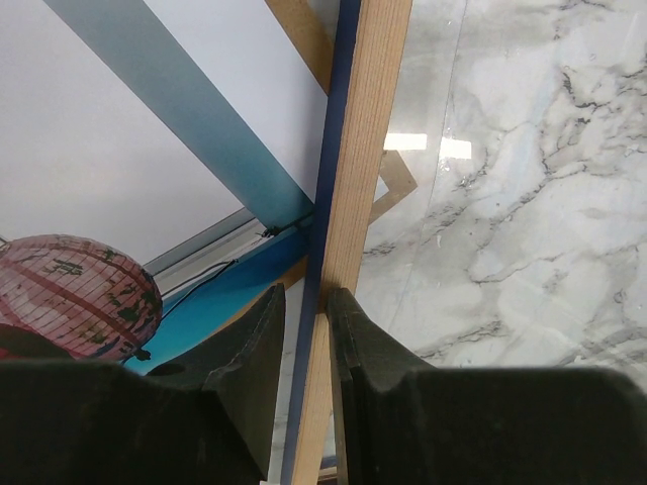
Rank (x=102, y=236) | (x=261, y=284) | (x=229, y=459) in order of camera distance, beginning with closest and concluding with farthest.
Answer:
(x=229, y=459) < (x=102, y=236) < (x=261, y=284)

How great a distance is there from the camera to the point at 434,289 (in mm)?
195

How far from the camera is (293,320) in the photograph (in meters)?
0.178

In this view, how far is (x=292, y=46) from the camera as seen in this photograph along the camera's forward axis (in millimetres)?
122

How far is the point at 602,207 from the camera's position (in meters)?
0.199

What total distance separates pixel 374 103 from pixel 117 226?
95mm

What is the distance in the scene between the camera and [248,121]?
0.424ft

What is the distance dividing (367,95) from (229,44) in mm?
44

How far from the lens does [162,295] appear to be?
0.151m

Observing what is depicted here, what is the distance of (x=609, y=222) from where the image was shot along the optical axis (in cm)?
20.6

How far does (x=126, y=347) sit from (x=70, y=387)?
0.139 m

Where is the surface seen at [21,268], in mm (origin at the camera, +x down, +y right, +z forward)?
(7, -102, 132)

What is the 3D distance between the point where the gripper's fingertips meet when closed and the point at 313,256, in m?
0.016

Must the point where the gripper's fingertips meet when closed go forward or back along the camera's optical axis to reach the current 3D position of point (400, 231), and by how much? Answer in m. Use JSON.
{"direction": "forward", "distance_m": 0.023}

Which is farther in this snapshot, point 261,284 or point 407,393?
point 261,284

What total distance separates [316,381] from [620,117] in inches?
7.01

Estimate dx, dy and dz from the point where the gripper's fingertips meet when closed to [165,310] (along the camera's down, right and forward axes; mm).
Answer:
(6, -57, 5)

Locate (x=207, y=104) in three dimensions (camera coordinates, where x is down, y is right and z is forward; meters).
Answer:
(-0.045, -0.037, 0.124)

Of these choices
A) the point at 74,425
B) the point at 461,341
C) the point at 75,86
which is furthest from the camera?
the point at 461,341

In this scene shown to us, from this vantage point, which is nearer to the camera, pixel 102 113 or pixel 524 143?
pixel 102 113

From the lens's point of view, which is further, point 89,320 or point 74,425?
point 89,320

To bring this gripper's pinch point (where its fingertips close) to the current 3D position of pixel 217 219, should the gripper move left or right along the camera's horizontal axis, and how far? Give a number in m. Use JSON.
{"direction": "left", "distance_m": 0.033}

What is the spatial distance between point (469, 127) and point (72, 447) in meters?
0.160

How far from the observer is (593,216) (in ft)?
0.658

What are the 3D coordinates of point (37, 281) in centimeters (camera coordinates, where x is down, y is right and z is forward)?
(1.2, -9.9, 13.5)

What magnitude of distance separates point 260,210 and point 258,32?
58 millimetres

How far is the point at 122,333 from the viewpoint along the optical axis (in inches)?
6.02
